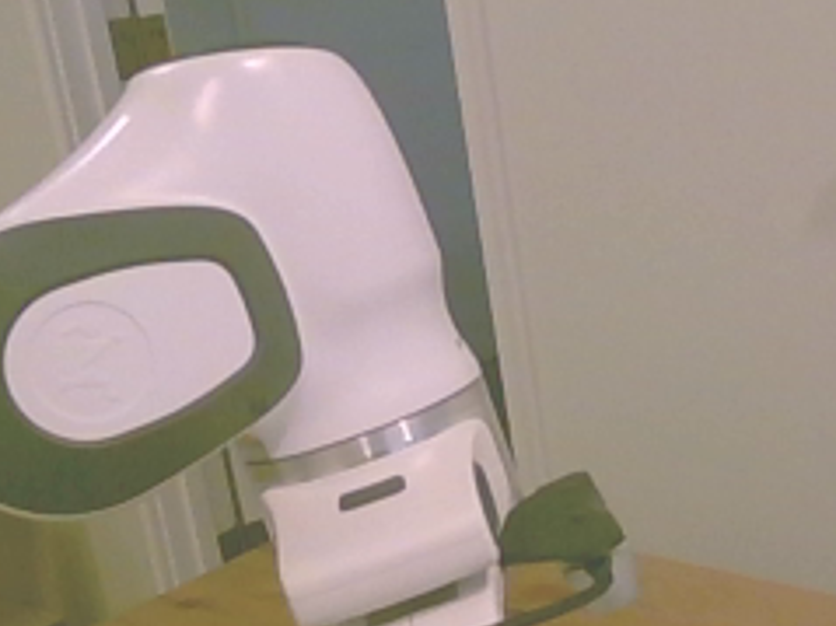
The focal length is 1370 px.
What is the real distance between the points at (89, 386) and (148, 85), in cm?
10.4
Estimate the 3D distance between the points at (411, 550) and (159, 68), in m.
0.172
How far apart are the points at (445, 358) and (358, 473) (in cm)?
4.9
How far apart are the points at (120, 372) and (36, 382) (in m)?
0.022
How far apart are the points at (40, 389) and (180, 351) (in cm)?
3.9
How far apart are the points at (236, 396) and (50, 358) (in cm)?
5.3
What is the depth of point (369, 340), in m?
0.438
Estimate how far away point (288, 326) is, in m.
0.415
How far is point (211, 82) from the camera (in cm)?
42.3
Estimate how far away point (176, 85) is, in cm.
42.4
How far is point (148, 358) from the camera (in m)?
0.389
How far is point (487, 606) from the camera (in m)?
0.401
